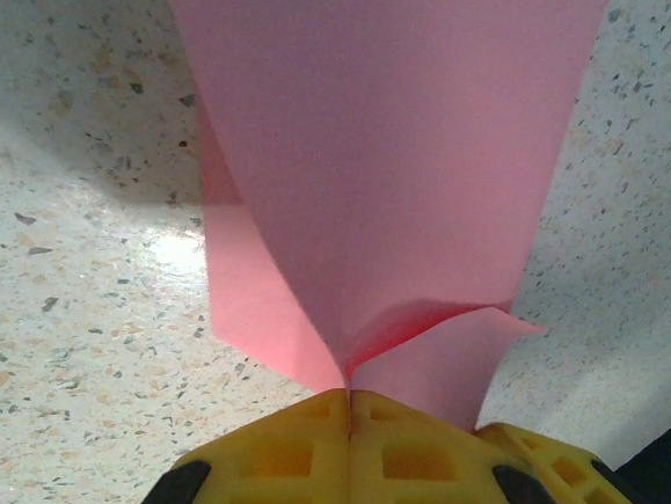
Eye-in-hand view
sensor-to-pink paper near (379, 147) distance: 10 centimeters
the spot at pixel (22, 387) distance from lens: 11 centimeters
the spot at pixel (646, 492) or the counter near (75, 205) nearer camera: the counter near (75, 205)
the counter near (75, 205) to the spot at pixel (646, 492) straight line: 73 centimeters
